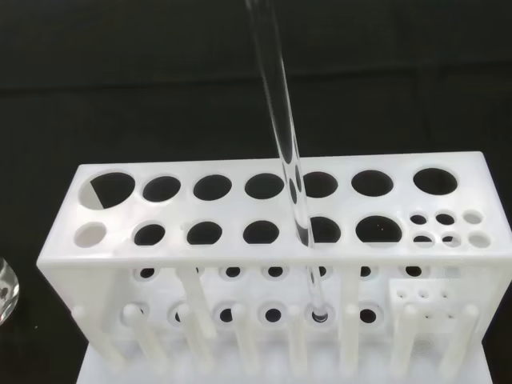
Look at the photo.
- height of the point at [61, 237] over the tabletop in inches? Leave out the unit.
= 3.4
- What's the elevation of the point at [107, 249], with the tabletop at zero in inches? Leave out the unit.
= 3.4
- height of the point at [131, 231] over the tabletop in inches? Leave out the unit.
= 3.4
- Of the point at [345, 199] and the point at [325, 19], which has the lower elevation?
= point at [325, 19]
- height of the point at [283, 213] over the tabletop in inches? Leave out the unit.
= 3.4
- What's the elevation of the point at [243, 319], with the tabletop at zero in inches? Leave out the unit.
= 2.1
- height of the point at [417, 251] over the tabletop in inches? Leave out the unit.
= 3.4
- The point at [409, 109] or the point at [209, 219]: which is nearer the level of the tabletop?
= point at [409, 109]
